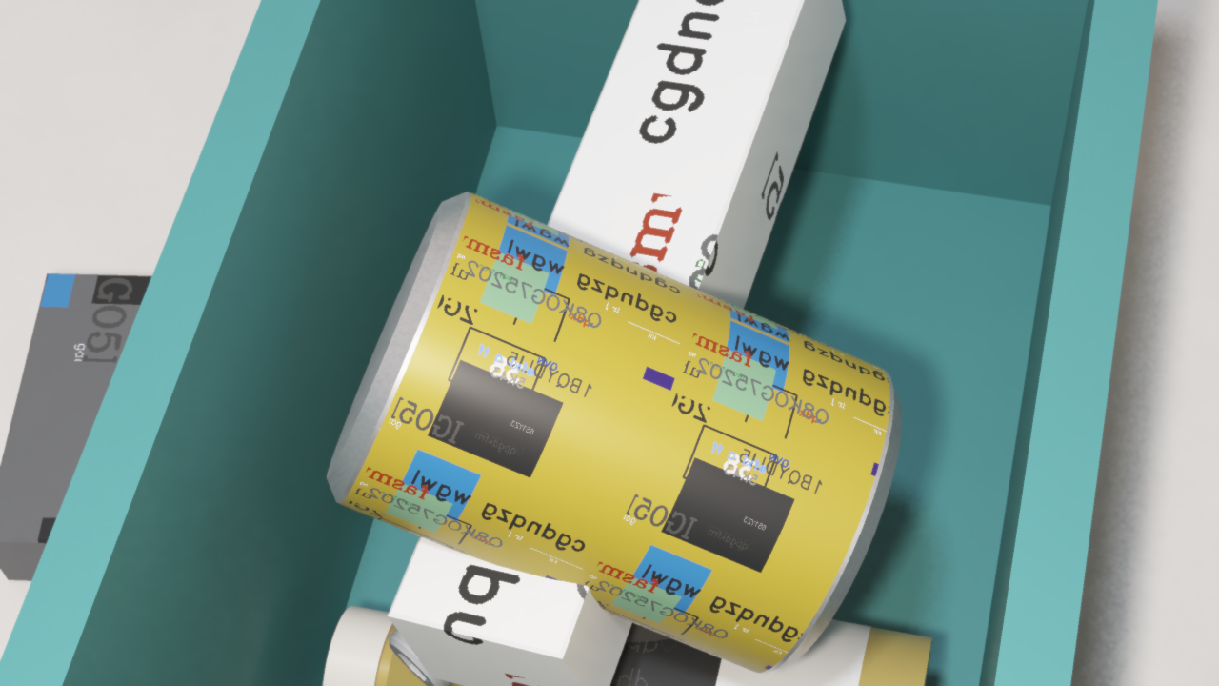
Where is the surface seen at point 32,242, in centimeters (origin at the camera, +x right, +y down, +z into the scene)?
(-17.9, -3.1, 69.3)

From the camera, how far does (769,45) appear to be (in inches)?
21.50

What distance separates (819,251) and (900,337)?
0.126 ft

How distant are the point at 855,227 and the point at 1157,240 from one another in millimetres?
90

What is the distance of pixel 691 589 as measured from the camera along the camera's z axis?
474mm

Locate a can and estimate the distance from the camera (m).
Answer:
[620,436], 0.462 m

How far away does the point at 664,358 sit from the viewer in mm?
468

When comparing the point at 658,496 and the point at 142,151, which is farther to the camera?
the point at 142,151

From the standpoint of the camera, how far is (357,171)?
1.846 ft

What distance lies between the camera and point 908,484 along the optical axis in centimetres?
62.6

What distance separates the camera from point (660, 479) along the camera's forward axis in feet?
1.52

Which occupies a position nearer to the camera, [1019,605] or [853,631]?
[1019,605]

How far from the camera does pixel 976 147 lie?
657 millimetres

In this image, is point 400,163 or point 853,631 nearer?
point 853,631

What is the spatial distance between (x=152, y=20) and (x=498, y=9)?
14.6 centimetres

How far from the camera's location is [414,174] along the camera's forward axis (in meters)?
0.62

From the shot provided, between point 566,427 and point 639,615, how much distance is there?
51mm

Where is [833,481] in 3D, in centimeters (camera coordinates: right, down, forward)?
(4.7, 2.9, 46.9)
